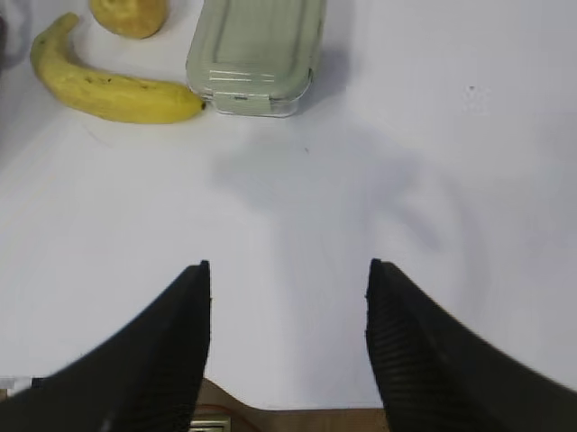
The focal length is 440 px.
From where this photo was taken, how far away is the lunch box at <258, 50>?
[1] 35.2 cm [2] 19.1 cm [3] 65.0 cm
[1] 35.2 cm
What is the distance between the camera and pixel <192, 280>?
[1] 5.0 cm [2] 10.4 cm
[2] 10.4 cm
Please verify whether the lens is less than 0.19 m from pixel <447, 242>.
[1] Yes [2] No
[2] No
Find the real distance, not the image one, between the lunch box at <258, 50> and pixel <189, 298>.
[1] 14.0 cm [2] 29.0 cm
[2] 29.0 cm
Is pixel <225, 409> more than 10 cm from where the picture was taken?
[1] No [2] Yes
[2] Yes
